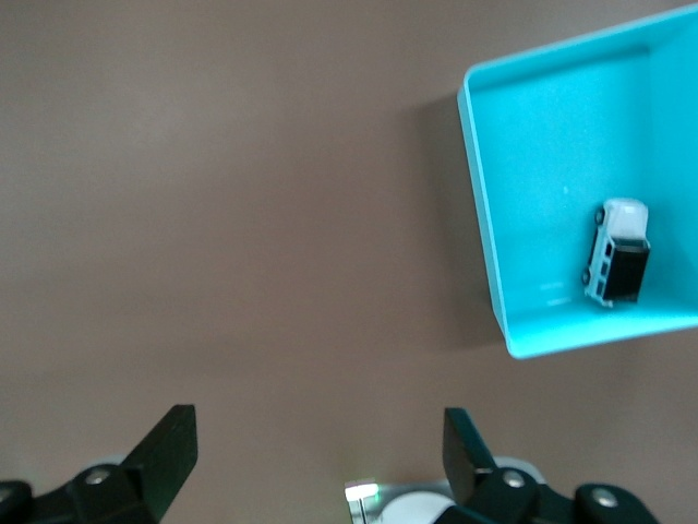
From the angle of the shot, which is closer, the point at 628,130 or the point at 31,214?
the point at 628,130

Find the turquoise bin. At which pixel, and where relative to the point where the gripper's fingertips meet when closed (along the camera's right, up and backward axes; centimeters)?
(486,228), offset (16.8, 10.0, -32.5)

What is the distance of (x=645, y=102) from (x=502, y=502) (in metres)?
0.572

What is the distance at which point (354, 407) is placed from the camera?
0.635 metres

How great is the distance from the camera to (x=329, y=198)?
55.2 centimetres

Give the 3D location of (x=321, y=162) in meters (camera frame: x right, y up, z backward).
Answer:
(-0.039, 0.130, -0.540)

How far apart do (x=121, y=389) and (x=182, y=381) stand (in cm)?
10.2

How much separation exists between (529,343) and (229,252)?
1.328 feet

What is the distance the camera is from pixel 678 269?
1.712 feet

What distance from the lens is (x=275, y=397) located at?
25.15 inches

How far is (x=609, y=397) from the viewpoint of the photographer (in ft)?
1.986

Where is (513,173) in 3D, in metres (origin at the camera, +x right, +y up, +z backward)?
(0.204, 0.115, -0.532)

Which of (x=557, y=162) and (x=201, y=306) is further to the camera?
(x=201, y=306)

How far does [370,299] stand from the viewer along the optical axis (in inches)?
23.10

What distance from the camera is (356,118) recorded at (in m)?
0.523

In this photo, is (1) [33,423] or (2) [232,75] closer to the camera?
(2) [232,75]

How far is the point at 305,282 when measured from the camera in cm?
58.5

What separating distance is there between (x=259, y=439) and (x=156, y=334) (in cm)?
22.7
